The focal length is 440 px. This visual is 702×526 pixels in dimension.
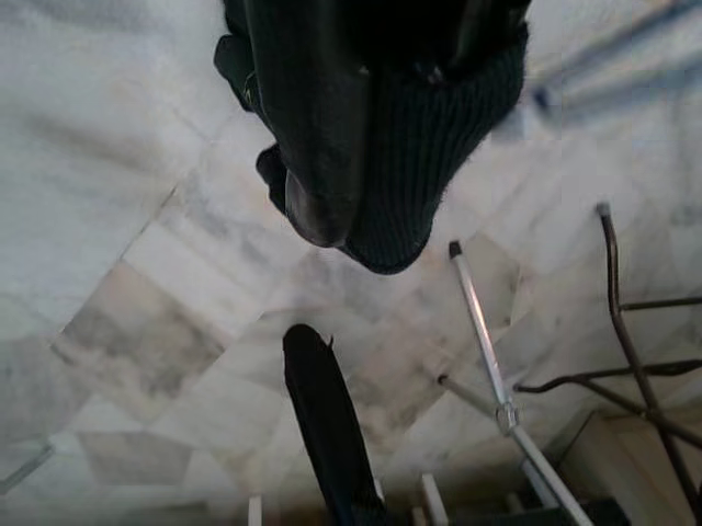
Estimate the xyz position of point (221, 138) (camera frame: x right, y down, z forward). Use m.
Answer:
(-0.219, -0.217, 0.743)

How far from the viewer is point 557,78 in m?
0.786

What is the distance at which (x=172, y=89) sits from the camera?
27.12 inches

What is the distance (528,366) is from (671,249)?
454mm

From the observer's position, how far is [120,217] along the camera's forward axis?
2.587ft

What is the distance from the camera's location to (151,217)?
79.9cm

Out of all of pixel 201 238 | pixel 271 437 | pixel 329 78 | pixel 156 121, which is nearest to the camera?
pixel 329 78

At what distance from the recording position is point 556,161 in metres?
0.878

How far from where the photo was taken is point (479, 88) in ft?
0.253

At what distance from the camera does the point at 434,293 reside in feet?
3.296

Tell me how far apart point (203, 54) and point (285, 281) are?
0.443 metres

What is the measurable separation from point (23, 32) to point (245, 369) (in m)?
0.743

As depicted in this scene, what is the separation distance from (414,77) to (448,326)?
40.66 inches

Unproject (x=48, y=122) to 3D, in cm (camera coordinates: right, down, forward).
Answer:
(-47.0, -22.5, 68.5)

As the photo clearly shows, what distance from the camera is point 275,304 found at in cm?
94.9

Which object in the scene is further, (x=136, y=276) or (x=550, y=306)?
(x=550, y=306)

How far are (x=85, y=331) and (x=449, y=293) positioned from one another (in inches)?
30.99

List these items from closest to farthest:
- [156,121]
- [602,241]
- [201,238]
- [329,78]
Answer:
[329,78] → [156,121] → [201,238] → [602,241]

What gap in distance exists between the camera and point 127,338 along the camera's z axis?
3.063 ft

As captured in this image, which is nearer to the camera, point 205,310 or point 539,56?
point 539,56

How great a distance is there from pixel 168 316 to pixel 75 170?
0.335 metres

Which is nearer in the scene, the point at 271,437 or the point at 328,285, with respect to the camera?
the point at 328,285

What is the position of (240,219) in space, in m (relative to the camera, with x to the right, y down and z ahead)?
(-0.207, -0.089, 0.832)
